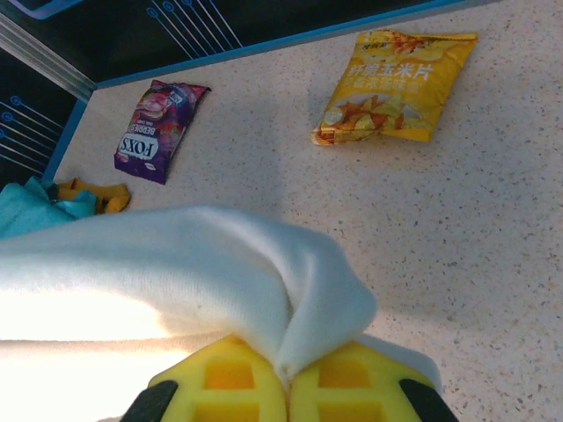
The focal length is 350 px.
1. Distance from camera to the teal t-shirt seen at (31, 211): does it exceed 40 centimetres?
(A) Yes
(B) No
A
2. Which of the two, the purple snack packet seen at (157, 133) or the surface at (494, 206), is further from the camera?
(A) the surface at (494, 206)
(B) the purple snack packet seen at (157, 133)
B
3. Along the viewing direction, how far away is the orange t-shirt seen at (115, 199)?
(A) 49.9 centimetres
(B) 105.1 centimetres
(C) 221.2 centimetres
A
4. What distance separates the surface at (47, 34) from the purple snack packet seen at (157, 133)?
(A) 36.3 centimetres
(B) 11.2 centimetres
(C) 20.1 centimetres
(D) 65.6 centimetres
A
